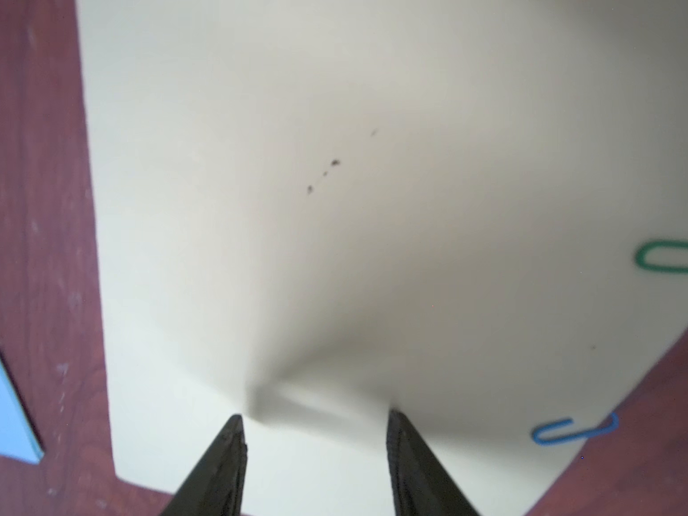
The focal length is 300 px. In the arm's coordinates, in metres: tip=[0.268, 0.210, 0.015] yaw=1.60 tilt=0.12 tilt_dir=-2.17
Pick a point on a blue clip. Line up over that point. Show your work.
Blue clip: pixel (573, 430)
Spot straight below the gripper: (323, 416)
Error right in the picture ≈ 0.077 m
Error up in the picture ≈ 0.005 m (measured in the arm's xy plane; from this camera angle, the point appears below the landing spot)
Picture right, in the arm's axes = (cos(yaw), sin(yaw)) = (cos(1.60), sin(1.60)) = (-0.029, 1.000)
Picture up, in the arm's axes = (-sin(yaw), cos(yaw)) = (-1.000, -0.029)
Move = error right · picture right + error up · picture up = 0.077 · (-0.029, 1.000) + 0.005 · (-1.000, -0.029) = (-0.007, 0.077) m
Target = tip + move = (0.268, 0.210) + (-0.007, 0.077) = (0.261, 0.287) m
Distance to move = √((-0.007)² + 0.077²) = 0.077 m
Lined up already (within 0.02 m)? 0.077 ≥ 0.02, so no
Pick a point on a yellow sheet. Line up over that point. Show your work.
Yellow sheet: pixel (324, 185)
Spot straight below the gripper: (323, 416)
Error right in the picture ≈ -0.001 m
Error up in the picture ≈ 0.072 m
Picture right, in the arm's axes = (cos(yaw), sin(yaw)) = (cos(1.60), sin(1.60)) = (-0.029, 1.000)
Picture up, in the arm's axes = (-sin(yaw), cos(yaw)) = (-1.000, -0.029)
Move = error right · picture right + error up · picture up = -0.001 · (-0.029, 1.000) + 0.072 · (-1.000, -0.029) = (-0.072, -0.003) m
Target = tip + move = (0.268, 0.210) + (-0.072, -0.003) = (0.196, 0.207) m
Distance to move = √((-0.072)² + (-0.003)²) = 0.072 m
Lined up already (within 0.02 m)? 0.072 ≥ 0.02, so no
